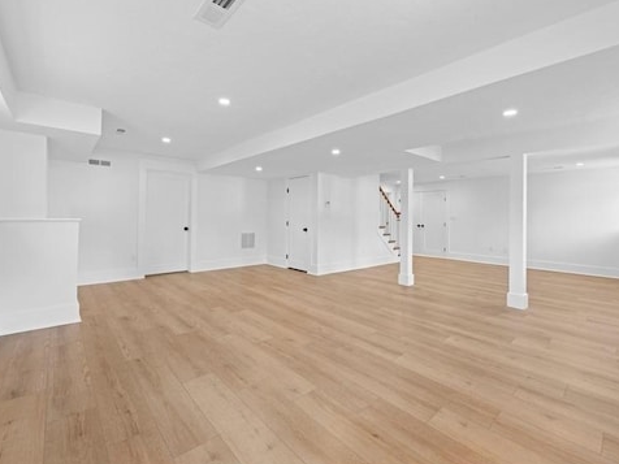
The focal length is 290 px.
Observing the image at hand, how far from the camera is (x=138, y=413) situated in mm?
1862

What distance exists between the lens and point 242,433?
169 centimetres

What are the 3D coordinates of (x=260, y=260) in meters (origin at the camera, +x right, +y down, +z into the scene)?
(-1.29, 0.73, 7.81)

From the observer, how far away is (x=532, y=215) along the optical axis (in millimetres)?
7140

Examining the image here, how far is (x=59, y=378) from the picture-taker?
2.27 m

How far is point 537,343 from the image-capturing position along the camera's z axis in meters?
2.91

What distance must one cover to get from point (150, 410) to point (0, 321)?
2.53 metres

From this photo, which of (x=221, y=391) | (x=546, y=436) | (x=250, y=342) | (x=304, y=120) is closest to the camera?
(x=546, y=436)

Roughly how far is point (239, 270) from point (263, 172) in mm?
2359

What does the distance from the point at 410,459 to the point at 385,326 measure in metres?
1.89

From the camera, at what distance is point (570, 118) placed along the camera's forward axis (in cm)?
283

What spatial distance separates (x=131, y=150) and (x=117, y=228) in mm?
1544

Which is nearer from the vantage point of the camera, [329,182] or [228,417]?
[228,417]

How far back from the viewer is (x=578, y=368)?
7.96ft

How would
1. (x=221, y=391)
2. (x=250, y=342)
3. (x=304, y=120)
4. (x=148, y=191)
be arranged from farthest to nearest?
(x=148, y=191), (x=304, y=120), (x=250, y=342), (x=221, y=391)

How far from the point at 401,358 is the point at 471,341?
0.91 m

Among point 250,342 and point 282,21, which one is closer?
point 282,21

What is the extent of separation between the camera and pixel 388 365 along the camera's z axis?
8.05 feet

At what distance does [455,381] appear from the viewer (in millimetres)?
2219

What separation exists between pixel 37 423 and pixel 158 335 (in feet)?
4.22

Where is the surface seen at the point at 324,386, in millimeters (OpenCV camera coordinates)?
(115, 1117, 2152)

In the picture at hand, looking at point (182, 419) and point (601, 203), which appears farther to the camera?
point (601, 203)

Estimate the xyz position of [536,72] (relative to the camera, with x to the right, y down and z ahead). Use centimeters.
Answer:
(156, -110, 189)
